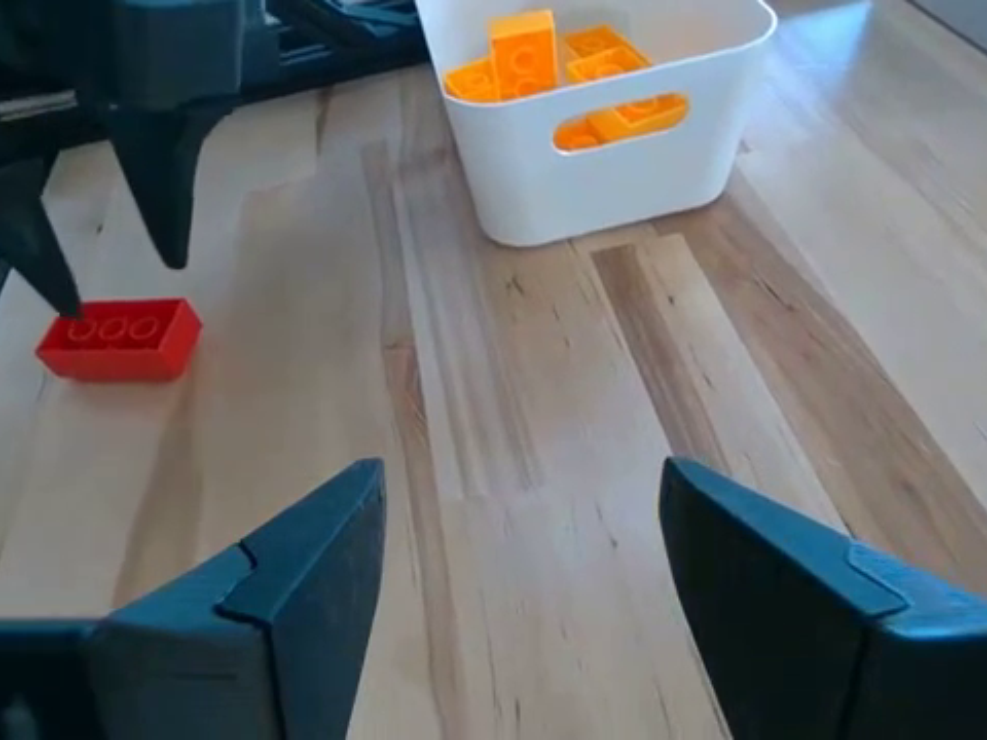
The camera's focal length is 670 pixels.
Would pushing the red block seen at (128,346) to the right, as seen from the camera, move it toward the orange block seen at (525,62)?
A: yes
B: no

A

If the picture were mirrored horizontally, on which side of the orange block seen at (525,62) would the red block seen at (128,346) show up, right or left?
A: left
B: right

B

